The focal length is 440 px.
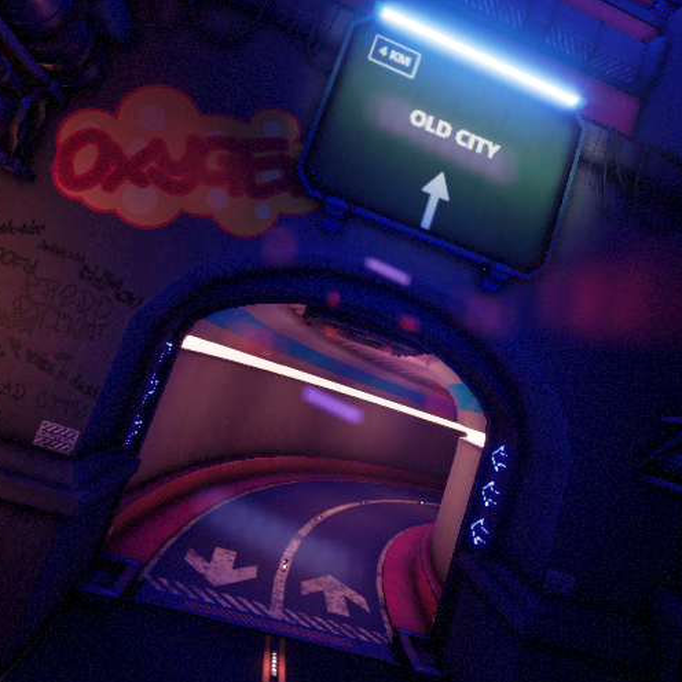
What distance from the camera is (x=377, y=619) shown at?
59.9 ft

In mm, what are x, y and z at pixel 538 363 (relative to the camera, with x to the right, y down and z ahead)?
(6041, 671, 13125)

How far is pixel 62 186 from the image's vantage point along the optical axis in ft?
38.5

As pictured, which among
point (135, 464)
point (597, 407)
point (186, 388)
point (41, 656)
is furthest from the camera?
point (186, 388)

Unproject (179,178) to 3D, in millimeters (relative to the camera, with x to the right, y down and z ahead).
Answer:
(-4361, -4457, 12102)

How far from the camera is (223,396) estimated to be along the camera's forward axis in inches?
1076

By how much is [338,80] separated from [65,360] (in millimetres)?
10423

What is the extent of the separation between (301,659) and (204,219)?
13770 millimetres

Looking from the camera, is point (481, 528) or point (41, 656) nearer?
point (41, 656)

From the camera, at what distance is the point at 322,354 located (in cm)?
3602

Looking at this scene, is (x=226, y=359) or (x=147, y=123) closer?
(x=147, y=123)

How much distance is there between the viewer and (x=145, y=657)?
1238cm

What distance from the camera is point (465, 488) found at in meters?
20.8

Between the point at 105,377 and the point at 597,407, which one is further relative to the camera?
the point at 597,407

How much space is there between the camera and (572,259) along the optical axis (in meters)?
13.5

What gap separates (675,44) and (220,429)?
29052 mm

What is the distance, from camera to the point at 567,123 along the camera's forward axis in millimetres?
12983

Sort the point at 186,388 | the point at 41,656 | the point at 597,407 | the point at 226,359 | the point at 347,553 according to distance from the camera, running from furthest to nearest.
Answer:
the point at 226,359
the point at 347,553
the point at 186,388
the point at 597,407
the point at 41,656

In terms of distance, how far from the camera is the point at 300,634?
50.7ft

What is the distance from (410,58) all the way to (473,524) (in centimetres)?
1644

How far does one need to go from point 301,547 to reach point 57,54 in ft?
72.1

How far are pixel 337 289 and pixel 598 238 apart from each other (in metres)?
8.65

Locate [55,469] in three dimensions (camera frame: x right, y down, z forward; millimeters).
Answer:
(-6879, 3091, 11169)
